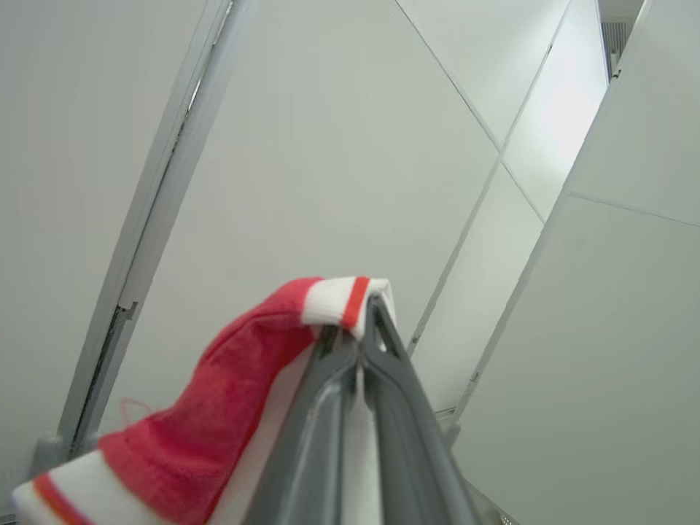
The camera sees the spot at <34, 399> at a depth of five hundred fifty-seven millimetres.
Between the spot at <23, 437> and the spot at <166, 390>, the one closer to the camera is the spot at <23, 437>.
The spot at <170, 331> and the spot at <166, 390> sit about one hundred thirty-three millimetres from each other.
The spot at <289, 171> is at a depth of seven hundred seventy-eight millimetres.
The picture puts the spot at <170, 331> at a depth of six hundred ninety-two millimetres.
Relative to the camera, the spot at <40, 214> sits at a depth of five hundred millimetres.
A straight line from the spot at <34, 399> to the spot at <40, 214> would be two hundred ninety-seven millimetres long.
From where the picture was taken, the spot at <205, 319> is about seven hundred thirty-nine millimetres away.
